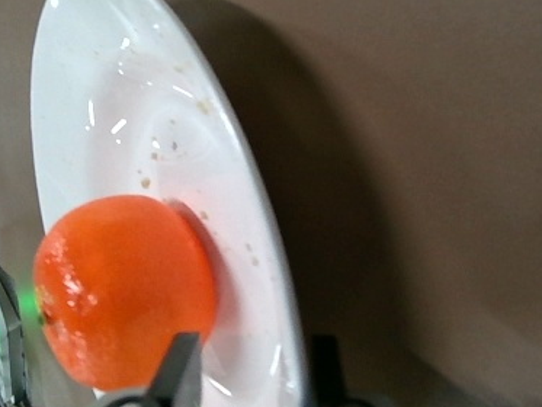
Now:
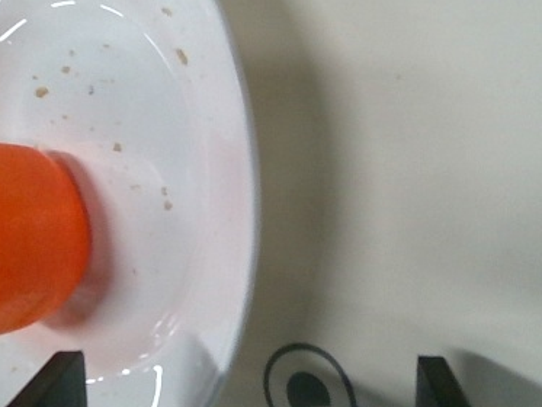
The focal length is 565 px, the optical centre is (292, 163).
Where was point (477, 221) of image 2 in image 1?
out of view
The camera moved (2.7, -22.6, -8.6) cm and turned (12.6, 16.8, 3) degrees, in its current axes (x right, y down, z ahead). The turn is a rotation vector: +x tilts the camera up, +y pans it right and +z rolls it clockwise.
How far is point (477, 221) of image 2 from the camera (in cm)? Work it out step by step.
Same point in image 1: out of view, so can't triangulate
Depth by eye ≈ 14.9 cm
